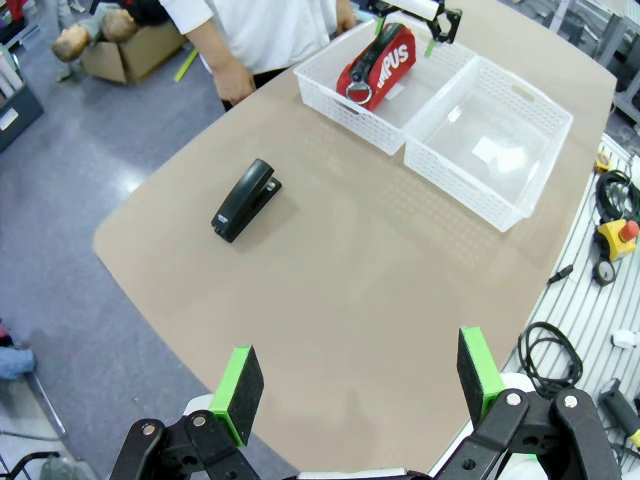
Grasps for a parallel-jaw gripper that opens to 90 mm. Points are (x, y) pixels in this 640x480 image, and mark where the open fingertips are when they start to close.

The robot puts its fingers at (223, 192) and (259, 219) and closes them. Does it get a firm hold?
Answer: Yes

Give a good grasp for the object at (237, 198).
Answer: [[215, 200], [274, 200]]

